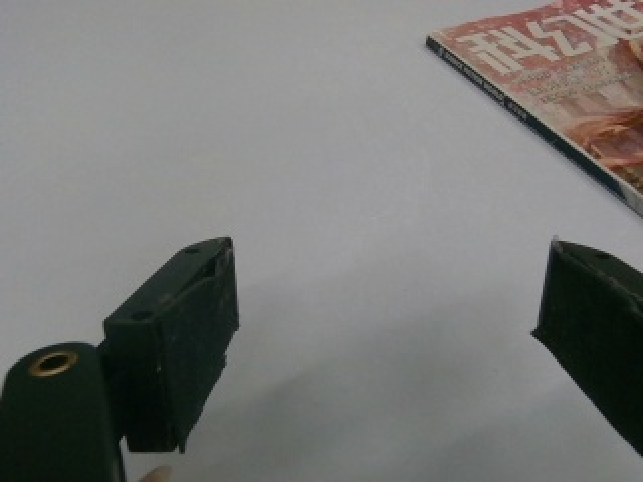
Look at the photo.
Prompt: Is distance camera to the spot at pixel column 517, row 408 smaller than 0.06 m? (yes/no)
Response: No

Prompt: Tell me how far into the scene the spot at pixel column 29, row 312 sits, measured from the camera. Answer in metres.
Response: Roughly 0.133 m from the viewpoint.

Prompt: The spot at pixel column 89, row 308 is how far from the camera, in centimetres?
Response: 13.3 cm or so.

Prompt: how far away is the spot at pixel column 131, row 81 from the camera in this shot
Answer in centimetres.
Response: Around 21.6 cm.

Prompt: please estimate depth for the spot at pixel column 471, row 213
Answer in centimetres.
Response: About 15.6 cm.

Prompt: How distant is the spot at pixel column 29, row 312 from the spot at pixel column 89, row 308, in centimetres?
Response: roughly 1.7 cm

